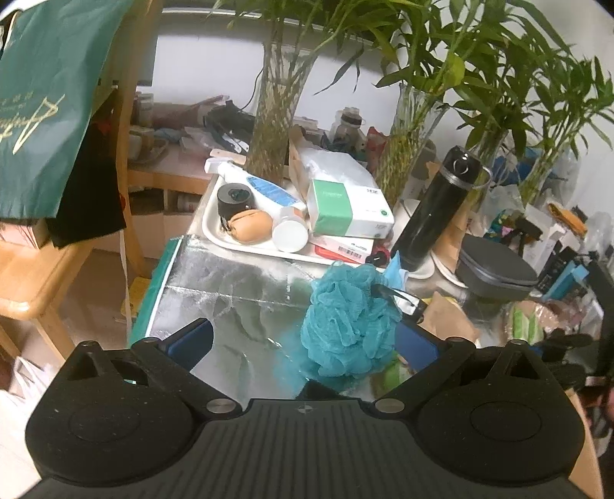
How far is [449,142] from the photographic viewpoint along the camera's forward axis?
3.200 feet

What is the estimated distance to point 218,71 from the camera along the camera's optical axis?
0.813 meters

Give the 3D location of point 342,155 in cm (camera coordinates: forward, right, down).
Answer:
(58.7, 8.2, -21.7)

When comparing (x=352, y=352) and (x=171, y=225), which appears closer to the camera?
(x=352, y=352)

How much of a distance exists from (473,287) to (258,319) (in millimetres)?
395

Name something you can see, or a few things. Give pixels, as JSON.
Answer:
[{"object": "teal mesh bath pouf", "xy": [347, 321]}]

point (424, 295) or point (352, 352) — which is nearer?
point (352, 352)

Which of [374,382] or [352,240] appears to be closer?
[374,382]

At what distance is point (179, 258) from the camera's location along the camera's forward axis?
0.385 meters

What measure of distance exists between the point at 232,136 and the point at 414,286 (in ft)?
1.873

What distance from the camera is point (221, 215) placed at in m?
0.447

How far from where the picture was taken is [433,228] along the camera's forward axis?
446 millimetres

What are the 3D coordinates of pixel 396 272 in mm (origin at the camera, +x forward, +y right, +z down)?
(408, 135, 25)

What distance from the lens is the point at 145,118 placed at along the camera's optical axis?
762 millimetres

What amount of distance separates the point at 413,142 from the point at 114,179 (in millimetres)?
597

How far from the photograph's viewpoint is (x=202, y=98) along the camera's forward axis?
86.9cm

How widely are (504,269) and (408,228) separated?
22.5 cm

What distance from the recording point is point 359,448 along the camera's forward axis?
0.153ft
